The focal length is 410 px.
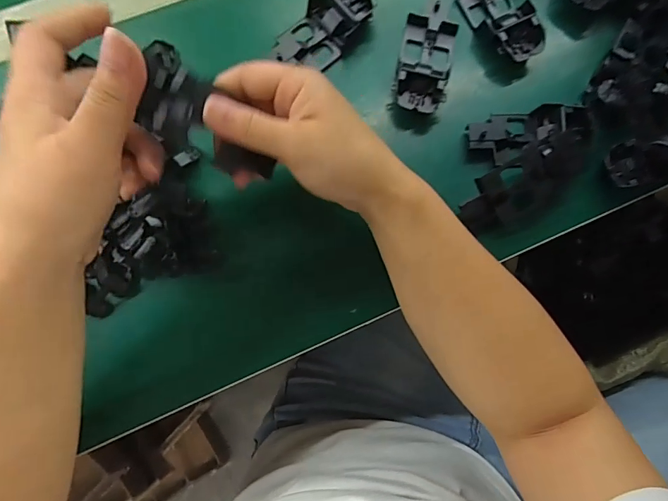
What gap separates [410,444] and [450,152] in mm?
280

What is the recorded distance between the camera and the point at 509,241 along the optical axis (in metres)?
0.315

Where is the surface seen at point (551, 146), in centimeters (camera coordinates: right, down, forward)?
(16.6, -7.8, 30.8)

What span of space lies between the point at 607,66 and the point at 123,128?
35.5cm

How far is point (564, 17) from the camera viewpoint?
1.207 feet

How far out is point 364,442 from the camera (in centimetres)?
39.3

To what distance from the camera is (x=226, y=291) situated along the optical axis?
1.093 feet

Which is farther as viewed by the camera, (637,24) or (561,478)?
(637,24)

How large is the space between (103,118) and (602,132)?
33.8cm

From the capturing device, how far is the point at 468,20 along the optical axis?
1.163 ft

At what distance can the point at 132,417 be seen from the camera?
30.0 centimetres

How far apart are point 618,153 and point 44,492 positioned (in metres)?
0.470

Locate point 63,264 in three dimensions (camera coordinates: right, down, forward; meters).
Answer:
(-0.136, 0.009, 0.223)

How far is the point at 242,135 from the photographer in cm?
24.7

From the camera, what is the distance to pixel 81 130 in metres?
0.198

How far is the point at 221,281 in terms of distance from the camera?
0.334 m

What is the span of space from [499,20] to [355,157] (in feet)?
0.685

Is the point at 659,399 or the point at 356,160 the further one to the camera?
the point at 659,399

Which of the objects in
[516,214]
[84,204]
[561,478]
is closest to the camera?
[84,204]

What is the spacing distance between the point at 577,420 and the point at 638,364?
1.234ft

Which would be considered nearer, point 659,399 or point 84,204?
point 84,204

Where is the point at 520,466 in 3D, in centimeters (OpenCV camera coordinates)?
(13.3, 15.4, 26.6)

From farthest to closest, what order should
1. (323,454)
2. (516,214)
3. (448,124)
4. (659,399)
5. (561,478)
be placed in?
(659,399) → (323,454) → (448,124) → (516,214) → (561,478)
